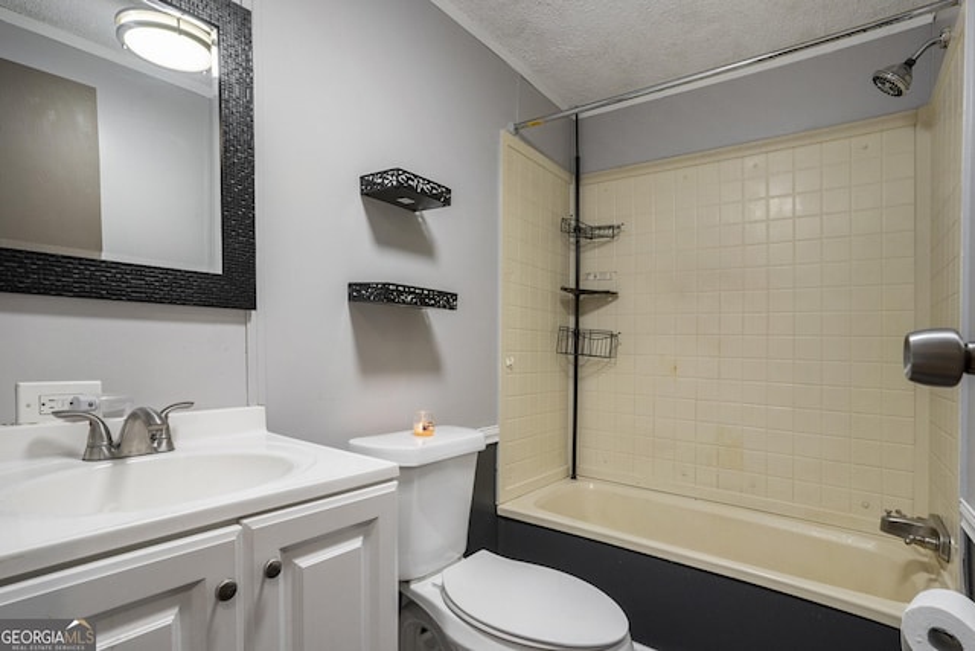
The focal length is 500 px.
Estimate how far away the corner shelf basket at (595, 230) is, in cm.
272.6
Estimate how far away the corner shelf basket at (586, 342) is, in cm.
271.5
